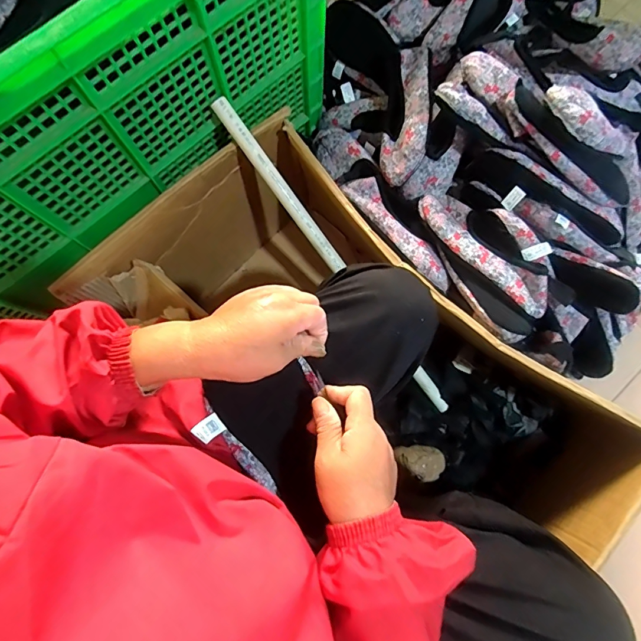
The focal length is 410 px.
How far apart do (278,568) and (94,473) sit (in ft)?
0.482

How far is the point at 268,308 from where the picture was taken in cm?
34.7

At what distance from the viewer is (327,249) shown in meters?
0.668

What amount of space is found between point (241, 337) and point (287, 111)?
44.5 cm

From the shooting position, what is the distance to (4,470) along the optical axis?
20.0 centimetres

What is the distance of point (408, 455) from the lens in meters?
0.761

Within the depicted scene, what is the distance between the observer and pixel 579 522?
56.6cm

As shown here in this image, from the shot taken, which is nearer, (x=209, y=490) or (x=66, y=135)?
(x=209, y=490)

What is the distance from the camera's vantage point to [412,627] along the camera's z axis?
298 millimetres

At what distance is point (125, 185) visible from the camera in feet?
1.939

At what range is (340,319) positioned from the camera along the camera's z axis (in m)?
0.428

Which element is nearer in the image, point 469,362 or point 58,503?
point 58,503

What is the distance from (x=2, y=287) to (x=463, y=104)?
71.2cm

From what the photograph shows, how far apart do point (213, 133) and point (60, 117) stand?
23.3 centimetres

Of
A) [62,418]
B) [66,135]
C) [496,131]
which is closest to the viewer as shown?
[62,418]

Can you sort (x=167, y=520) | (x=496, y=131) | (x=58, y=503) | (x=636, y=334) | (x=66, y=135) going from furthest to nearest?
1. (x=636, y=334)
2. (x=496, y=131)
3. (x=66, y=135)
4. (x=167, y=520)
5. (x=58, y=503)

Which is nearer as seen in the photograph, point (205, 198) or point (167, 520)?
point (167, 520)

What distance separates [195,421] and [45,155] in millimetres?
352

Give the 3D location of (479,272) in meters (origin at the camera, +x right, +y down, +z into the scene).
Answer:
(0.243, -0.074, 0.630)

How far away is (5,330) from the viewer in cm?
35.5

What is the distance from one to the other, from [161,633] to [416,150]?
2.248 feet

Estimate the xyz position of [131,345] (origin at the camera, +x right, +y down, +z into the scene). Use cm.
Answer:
(-15.0, 2.0, 32.7)

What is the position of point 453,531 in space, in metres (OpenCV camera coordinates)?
(0.109, 0.174, 0.339)
